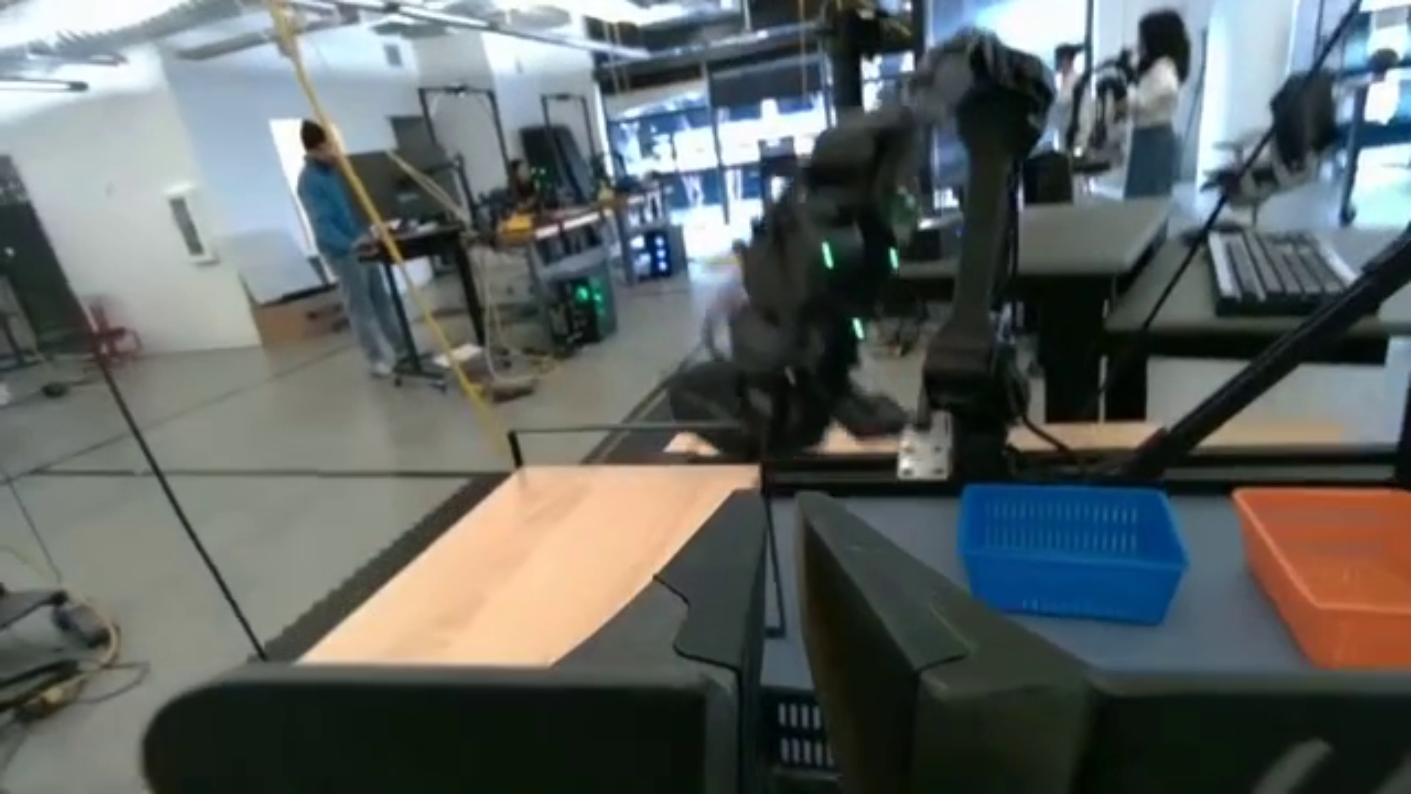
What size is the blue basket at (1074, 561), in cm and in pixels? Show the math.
True size ~ 15.3 cm
Edges: (961, 550), (1185, 557)
Size in pixels = sqrt((1185 - 961)**2 + (557 - 550)**2) = 224 px
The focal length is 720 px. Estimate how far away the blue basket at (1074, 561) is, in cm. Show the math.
Distance = focal length * true size / size in pixels = 720 * 15.3 / 224 = 49.2 cm
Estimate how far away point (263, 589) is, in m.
2.498
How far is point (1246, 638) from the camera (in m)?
0.485
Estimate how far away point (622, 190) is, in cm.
533.7
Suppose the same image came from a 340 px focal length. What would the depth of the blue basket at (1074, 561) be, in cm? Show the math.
Distance = focal length * true size / size in pixels = 340 * 15.3 / 224 = 23.2 cm
